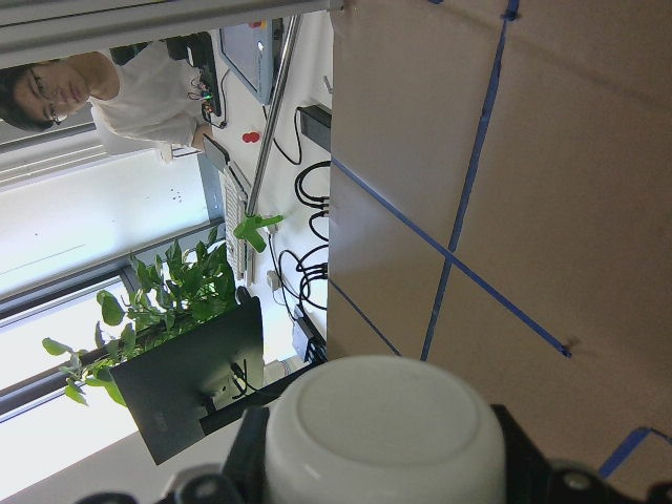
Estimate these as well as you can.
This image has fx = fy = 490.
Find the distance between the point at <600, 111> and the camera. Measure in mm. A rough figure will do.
347
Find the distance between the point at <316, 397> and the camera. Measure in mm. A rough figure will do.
124
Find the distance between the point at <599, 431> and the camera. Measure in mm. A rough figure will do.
461
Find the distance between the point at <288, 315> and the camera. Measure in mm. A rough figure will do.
1326
